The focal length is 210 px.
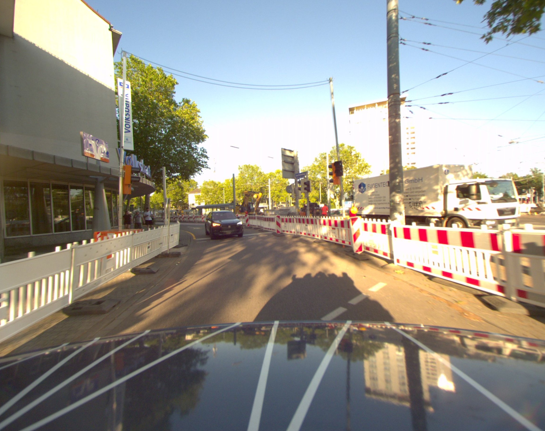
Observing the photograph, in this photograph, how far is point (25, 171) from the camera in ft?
24.3

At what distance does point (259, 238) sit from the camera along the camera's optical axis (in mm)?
12542

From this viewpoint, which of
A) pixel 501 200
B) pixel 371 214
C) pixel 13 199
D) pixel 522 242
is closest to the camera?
pixel 522 242

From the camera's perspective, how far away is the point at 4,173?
7.63 m

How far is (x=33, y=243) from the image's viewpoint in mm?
9750

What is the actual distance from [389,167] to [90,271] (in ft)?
39.5

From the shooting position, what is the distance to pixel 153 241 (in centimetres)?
727

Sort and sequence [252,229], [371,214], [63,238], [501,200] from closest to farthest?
1. [501,200]
2. [63,238]
3. [371,214]
4. [252,229]

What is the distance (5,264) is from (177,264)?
5.43 m

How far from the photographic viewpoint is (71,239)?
36.5 ft

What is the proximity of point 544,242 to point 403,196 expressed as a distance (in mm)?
5373

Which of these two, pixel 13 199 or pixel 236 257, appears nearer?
pixel 236 257

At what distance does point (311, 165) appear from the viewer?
56.9 metres

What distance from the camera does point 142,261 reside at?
6428 millimetres

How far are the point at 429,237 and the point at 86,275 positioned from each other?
1246 cm

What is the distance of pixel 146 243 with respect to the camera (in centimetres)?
662

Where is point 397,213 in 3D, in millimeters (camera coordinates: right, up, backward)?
(6273, 89, -10565)

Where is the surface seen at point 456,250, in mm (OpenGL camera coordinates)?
(2908, -557, -3325)

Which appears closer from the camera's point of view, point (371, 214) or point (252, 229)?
point (371, 214)

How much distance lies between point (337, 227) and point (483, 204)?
6.58 m

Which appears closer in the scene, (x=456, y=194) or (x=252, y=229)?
(x=456, y=194)

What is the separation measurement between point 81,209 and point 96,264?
10.2m

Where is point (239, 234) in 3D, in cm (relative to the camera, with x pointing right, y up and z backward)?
(-184, -105, -1212)
